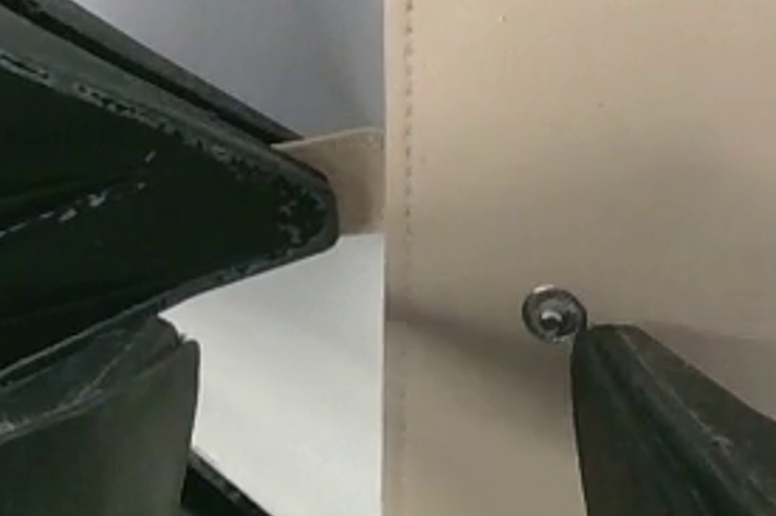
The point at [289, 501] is 0mm above the tabletop.
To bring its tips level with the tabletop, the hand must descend 52mm.
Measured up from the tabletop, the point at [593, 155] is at 27mm.
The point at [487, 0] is 33mm above the tabletop.
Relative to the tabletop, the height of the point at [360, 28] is 0mm.
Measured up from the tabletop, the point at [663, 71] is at 24mm.
